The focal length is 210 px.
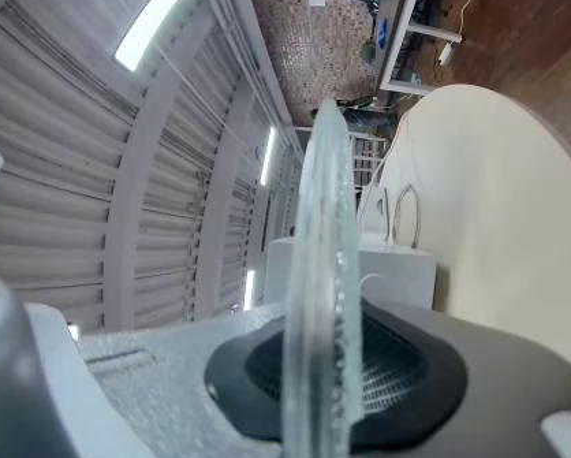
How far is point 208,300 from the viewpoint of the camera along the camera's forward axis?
304.9 centimetres

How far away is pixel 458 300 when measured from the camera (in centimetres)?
18.4

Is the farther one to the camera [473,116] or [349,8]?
[349,8]

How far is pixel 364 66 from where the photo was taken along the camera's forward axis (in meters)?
2.414

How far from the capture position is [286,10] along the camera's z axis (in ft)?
5.942

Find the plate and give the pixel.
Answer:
(314,261)

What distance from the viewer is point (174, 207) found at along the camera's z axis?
249.7 centimetres

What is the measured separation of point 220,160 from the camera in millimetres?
3071

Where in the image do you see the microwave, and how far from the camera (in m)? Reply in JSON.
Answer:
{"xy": [400, 279], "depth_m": 0.230}

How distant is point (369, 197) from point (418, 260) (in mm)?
423

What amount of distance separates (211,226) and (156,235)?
86.0 centimetres

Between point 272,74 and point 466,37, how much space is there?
123.60 inches

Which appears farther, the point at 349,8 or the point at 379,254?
the point at 349,8

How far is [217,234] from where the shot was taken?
3037 millimetres

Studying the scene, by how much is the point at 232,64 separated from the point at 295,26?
4.058 ft

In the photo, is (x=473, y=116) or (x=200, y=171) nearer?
(x=473, y=116)

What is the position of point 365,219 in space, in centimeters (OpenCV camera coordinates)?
(23.0, -2.4, 57.1)

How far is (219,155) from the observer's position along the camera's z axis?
3.079 metres

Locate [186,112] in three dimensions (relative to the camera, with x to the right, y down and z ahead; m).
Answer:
(-1.275, -1.346, 2.287)
